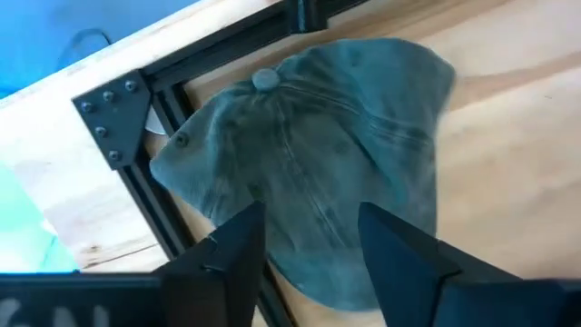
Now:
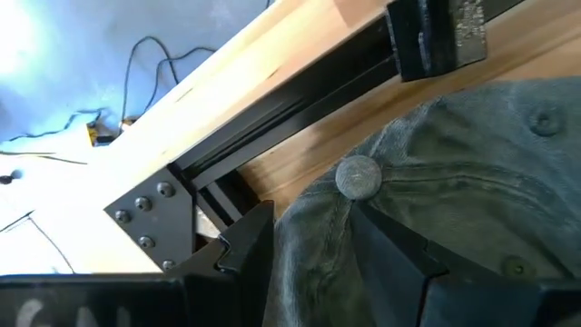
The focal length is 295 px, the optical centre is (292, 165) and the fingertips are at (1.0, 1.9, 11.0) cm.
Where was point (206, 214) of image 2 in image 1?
[156, 112]
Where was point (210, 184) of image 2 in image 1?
[165, 89]
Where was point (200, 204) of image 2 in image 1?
[154, 103]
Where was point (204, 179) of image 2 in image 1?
[161, 84]
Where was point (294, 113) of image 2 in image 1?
[230, 46]
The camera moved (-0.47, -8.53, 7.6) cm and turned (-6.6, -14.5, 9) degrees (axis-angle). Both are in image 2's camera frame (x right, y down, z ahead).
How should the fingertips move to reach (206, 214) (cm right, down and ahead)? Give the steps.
Same point in image 1: (156, 112)
Lens distortion: small
With the camera's turn undone = (156, 112) rotated by (6.6, 14.5, -9) degrees = (228, 97)
Disparity in y = 97 - 214 = -117 px
Pixels from centre = 97 - 165 = -68 px
Depth = (focal length * move down - pixels from centre * move ahead) / disparity = (295 * (-8.53) - (-68) * 7.6) / (-117) = (-2516.35 - (-516.8)) / (-117) = -1999.55 / (-117) = 17.1 cm
Right of the camera = (x - centre x) * depth / focal length = (206 - 292) * 17.1 / 295 = -5.0 cm
Down from the camera = (y - centre y) * depth / focal length = (214 - 165) * 17.1 / 295 = 2.8 cm
Offset = (right, down, depth) - fingertips = (-5.0, 2.8, 17.1) - (1.0, 1.9, 11.0) = (-6.0, 0.9, 6.1) cm
If I closed now, would that point be between the fingertips? no
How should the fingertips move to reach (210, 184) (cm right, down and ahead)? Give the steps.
Same point in image 1: (165, 89)
Lens distortion: small
With the camera's turn undone = (165, 89) rotated by (6.6, 14.5, -9) degrees = (231, 73)
Disparity in y = 73 - 184 = -111 px
Pixels from centre = 73 - 165 = -92 px
Depth = (focal length * move down - pixels from centre * move ahead) / disparity = (295 * (-8.53) - (-92) * 7.6) / (-111) = (-2516.35 - (-699.2)) / (-111) = -1817.15 / (-111) = 16.4 cm
Right of the camera = (x - centre x) * depth / focal length = (210 - 292) * 16.4 / 295 = -4.6 cm
Down from the camera = (y - centre y) * depth / focal length = (184 - 165) * 16.4 / 295 = 1.1 cm
Offset = (right, down, depth) - fingertips = (-4.6, 1.1, 16.4) - (1.0, 1.9, 11.0) = (-5.6, -0.8, 5.4) cm
If I closed now, would that point be between the fingertips? no
